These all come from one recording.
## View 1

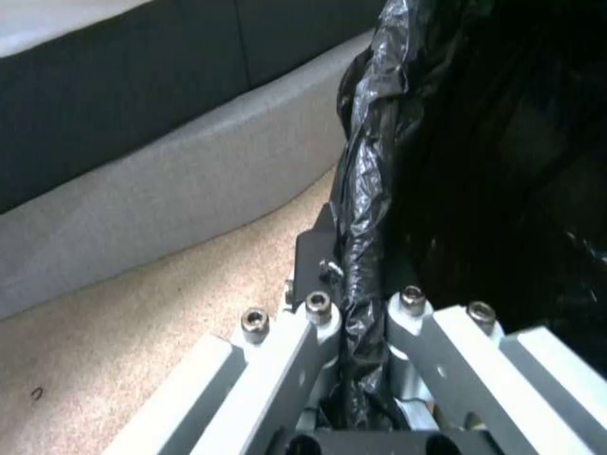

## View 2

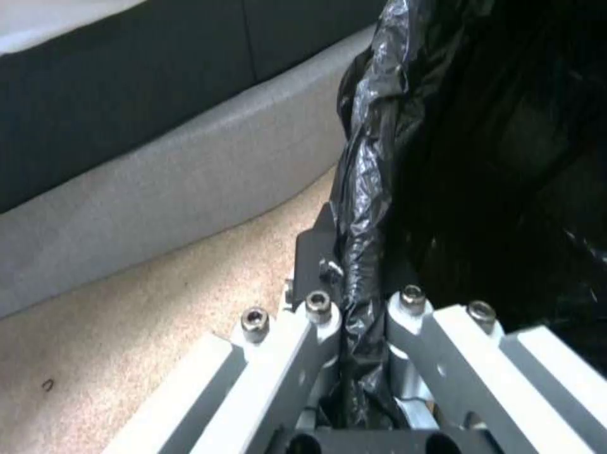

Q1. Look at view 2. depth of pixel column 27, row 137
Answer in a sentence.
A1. Along the camera's viewing axis, pixel column 27, row 137 is 35.2 centimetres out.

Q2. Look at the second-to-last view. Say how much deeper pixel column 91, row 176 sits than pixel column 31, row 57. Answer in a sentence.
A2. Pixel column 91, row 176 is farther from the camera than pixel column 31, row 57 by 10.2 centimetres.

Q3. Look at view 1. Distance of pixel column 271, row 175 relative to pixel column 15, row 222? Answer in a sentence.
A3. The vector from pixel column 15, row 222 to pixel column 271, row 175 has a length of 36.5 centimetres.

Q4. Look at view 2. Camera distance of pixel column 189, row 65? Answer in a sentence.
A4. Pixel column 189, row 65 appears at a camera distance of 42.2 centimetres.

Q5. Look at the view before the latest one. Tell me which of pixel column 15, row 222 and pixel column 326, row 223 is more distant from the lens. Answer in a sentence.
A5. Of pixel column 15, row 222 and pixel column 326, row 223, the one farther from the camera is pixel column 15, row 222.

